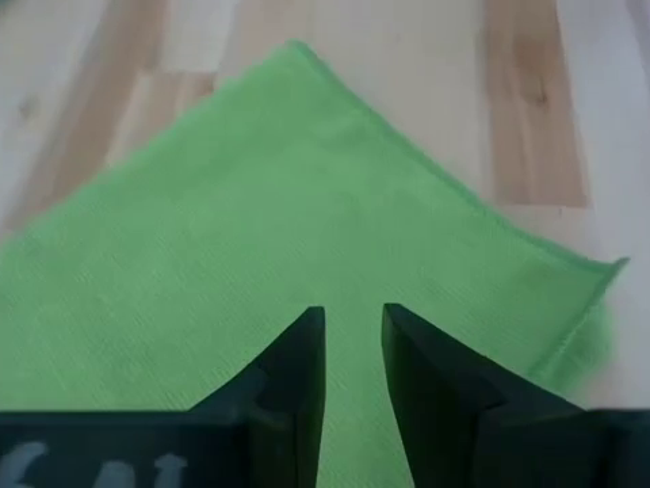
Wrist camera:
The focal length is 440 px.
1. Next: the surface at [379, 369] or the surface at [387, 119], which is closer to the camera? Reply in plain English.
The nearer one is the surface at [379, 369].
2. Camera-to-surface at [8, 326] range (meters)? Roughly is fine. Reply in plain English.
Approximately 0.18 metres.
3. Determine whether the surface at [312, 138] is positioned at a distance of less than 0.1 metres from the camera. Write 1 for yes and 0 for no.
0
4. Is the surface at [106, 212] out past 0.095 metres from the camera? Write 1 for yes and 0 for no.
1
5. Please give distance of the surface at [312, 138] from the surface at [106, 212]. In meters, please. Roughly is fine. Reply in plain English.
Looks like 0.10 metres.
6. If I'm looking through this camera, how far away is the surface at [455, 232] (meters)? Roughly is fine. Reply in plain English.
Estimated at 0.19 metres.
